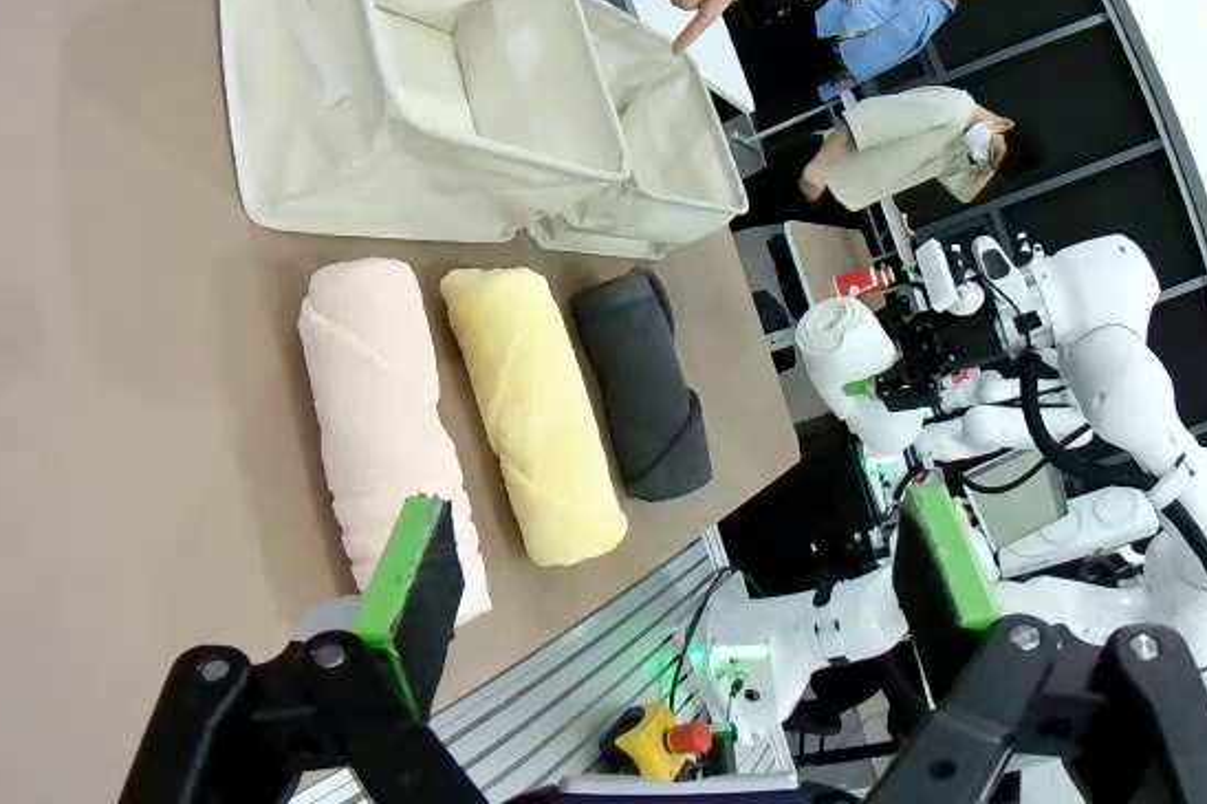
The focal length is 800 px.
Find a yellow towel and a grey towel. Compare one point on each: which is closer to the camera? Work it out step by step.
Yellow towel: pixel (505, 318), depth ≈ 54.9 cm
Grey towel: pixel (622, 313), depth ≈ 70.8 cm
Compare the depths: 54.9 < 70.8
Closer to the camera: yellow towel
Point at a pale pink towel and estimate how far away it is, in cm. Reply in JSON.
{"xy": [388, 450], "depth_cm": 40.8}
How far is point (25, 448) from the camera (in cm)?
27.0
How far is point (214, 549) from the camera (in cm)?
34.5
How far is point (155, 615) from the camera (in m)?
0.300
